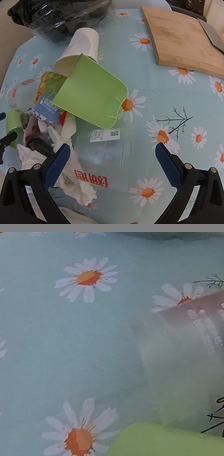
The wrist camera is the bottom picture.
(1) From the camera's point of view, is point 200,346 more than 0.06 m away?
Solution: yes
